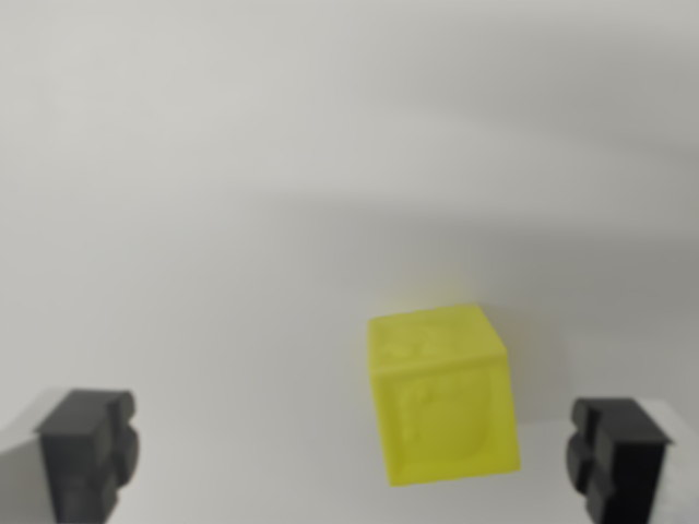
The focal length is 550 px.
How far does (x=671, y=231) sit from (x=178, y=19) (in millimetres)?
234

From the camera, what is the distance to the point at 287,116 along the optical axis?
0.240m

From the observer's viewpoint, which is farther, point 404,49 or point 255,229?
point 255,229

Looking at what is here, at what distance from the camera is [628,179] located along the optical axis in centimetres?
24.7

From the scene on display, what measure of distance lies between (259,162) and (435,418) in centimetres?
13.3

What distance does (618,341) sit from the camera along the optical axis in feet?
0.879

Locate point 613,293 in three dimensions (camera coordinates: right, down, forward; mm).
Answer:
(120, 14, 261)

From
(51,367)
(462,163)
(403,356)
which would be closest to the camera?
(403,356)

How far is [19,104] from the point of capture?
240mm

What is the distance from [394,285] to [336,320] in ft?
0.108

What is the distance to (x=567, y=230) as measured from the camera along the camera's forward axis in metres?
0.254

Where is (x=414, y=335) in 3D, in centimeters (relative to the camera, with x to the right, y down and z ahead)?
(2.5, 3.1, 24.1)

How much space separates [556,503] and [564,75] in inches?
8.46

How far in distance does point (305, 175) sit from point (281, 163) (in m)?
0.012

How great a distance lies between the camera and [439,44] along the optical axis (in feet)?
0.762

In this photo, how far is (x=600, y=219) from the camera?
0.252m

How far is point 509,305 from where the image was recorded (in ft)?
0.864

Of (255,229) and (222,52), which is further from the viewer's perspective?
(255,229)

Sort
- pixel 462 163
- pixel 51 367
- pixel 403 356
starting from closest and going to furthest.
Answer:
pixel 403 356
pixel 462 163
pixel 51 367

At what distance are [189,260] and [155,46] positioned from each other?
9.3 cm

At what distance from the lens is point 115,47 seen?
23.3 centimetres

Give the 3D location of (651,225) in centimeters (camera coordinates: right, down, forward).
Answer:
(13.3, -1.7, 25.2)

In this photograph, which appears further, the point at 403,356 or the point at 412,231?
the point at 412,231
